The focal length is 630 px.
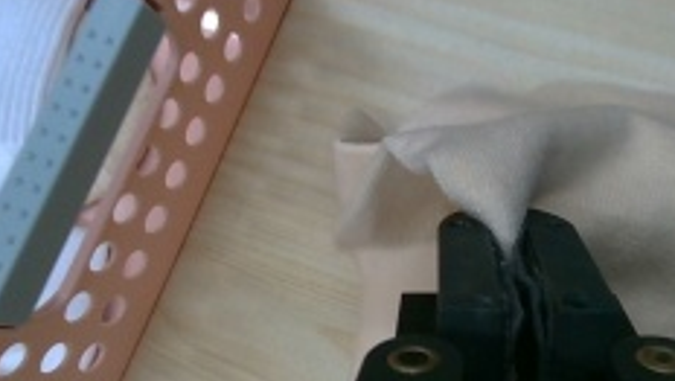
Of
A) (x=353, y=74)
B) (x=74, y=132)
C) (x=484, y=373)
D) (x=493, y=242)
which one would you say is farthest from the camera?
(x=353, y=74)

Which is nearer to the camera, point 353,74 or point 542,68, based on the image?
point 542,68

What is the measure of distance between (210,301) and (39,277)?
0.075 m

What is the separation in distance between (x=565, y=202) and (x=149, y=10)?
4.11 inches

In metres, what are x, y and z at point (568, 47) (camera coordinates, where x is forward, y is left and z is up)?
(0.203, -0.077, 0.048)

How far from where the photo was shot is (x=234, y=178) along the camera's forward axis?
22.8 centimetres

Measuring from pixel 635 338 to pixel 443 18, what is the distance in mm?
167

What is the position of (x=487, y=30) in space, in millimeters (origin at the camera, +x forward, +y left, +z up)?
(213, -51, 55)

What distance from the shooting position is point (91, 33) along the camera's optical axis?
0.151 metres

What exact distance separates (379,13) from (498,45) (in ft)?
0.146

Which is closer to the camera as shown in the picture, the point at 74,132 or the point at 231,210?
the point at 74,132

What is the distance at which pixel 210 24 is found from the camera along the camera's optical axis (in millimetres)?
197

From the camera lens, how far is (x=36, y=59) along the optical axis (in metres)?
0.237

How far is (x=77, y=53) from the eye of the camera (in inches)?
5.94

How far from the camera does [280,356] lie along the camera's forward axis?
207 mm

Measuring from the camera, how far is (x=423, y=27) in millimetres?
221

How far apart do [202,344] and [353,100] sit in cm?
9.6

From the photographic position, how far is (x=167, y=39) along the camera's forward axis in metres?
0.182

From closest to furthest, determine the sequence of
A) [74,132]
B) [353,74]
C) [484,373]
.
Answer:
1. [484,373]
2. [74,132]
3. [353,74]

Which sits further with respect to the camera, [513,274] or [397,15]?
[397,15]

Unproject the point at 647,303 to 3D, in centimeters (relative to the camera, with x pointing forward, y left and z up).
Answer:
(14.8, -7.8, -2.8)

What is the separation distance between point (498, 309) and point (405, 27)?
162mm

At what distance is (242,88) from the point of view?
0.746ft
